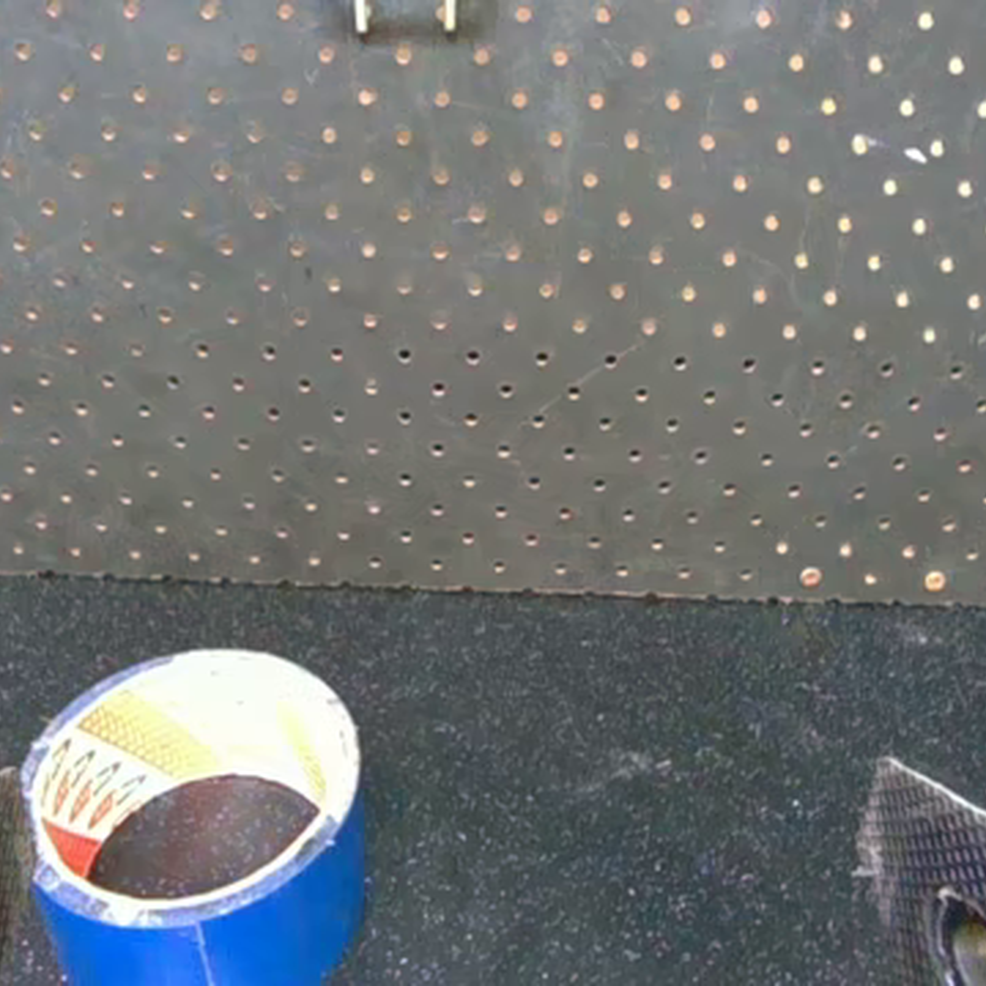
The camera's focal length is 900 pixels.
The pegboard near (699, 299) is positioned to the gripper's right.
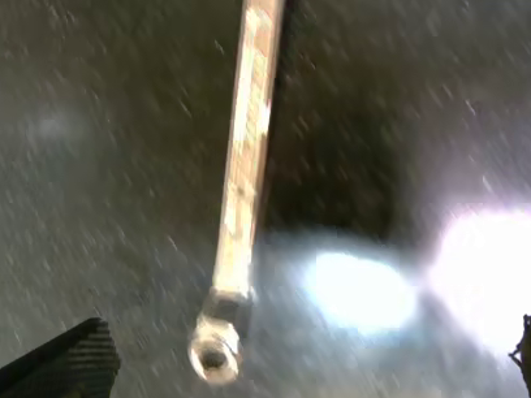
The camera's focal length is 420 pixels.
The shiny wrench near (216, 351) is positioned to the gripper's left.
